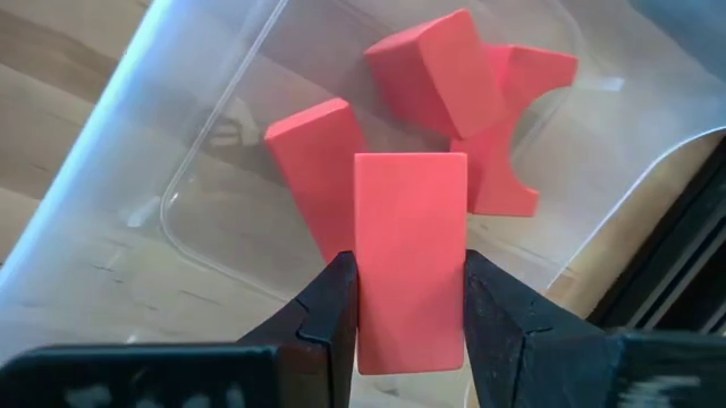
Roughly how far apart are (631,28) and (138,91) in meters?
0.209

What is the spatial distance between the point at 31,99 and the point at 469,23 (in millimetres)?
152

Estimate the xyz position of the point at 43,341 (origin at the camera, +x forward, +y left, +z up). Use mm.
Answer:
(162, 145, -61)

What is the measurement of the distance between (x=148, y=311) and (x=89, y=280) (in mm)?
27

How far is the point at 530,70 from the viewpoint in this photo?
0.127 m

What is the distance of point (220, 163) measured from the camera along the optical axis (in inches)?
5.98

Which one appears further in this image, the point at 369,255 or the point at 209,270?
the point at 209,270

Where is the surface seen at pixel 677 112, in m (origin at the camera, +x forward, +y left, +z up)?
(0.185, -0.157, 0.047)

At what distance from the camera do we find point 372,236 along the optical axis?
3.79 inches

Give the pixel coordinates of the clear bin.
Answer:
[182,204]

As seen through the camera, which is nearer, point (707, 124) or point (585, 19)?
point (585, 19)

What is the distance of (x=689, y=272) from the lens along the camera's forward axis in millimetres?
205

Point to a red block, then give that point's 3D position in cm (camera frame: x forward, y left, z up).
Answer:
(411, 255), at (9.7, -1.1, -1.3)

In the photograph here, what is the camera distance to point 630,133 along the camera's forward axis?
18.4cm

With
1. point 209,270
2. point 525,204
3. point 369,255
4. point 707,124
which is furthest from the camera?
point 707,124

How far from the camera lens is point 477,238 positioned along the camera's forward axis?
189 mm

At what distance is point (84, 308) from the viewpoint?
0.161 meters

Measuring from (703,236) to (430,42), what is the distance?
0.209 metres

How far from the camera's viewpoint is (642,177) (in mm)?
196
